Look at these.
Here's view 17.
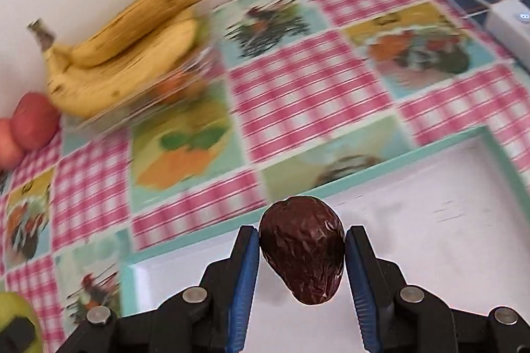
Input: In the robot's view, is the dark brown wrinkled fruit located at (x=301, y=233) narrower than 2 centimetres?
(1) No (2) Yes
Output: (1)
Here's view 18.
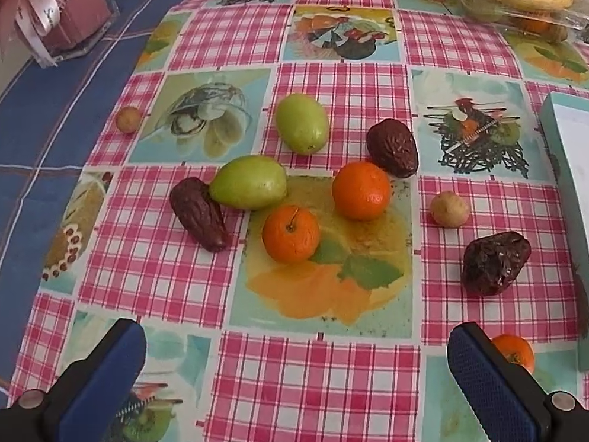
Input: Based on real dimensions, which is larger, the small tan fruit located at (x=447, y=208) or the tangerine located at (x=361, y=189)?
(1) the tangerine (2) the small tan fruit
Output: (1)
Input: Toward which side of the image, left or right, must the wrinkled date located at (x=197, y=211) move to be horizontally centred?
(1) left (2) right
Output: (2)
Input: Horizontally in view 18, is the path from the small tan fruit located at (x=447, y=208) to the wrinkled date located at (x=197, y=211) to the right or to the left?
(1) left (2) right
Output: (1)
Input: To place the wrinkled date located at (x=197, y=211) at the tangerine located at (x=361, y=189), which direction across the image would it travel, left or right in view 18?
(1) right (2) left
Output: (1)
